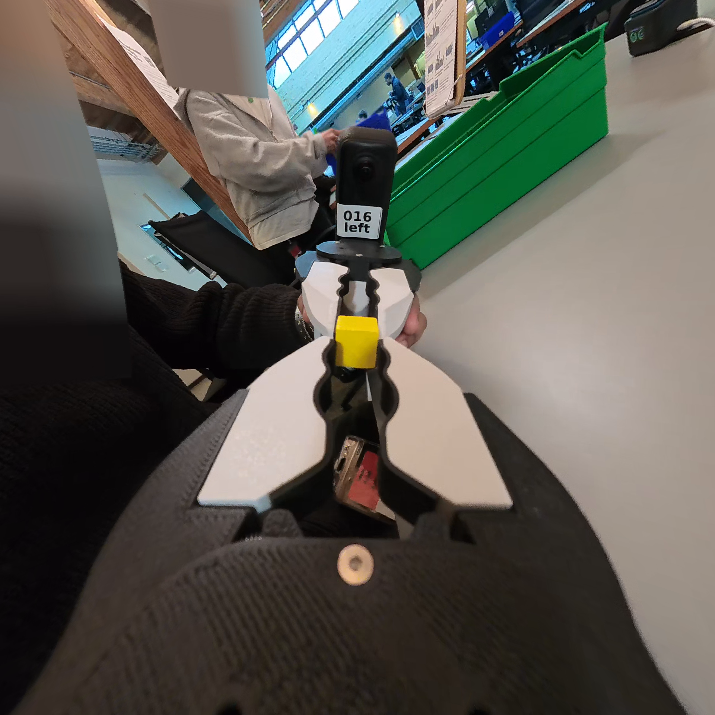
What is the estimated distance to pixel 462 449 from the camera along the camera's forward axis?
0.077 m

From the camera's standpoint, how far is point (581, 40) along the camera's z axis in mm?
325

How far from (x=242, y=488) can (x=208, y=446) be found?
0.055 ft

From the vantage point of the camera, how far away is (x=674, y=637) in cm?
9.8

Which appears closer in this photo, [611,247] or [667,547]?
[667,547]

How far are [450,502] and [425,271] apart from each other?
0.392 meters

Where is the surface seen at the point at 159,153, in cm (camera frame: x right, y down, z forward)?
(-323.5, -332.6, 489.4)

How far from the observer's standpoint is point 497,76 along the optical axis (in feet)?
11.131

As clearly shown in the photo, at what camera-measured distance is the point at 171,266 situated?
4.133 m

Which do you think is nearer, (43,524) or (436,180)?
(43,524)

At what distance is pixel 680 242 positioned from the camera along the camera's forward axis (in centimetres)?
19.9

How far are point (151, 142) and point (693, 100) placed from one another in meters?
6.395

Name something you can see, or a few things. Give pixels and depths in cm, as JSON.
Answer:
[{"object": "green bins", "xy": [499, 155], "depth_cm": 35.2}]

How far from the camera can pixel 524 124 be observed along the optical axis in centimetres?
33.8

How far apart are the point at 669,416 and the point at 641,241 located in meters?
0.153

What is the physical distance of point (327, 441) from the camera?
7.8 cm

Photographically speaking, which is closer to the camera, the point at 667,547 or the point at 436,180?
the point at 667,547

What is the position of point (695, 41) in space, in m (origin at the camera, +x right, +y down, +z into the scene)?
(0.438, -0.410, 0.390)
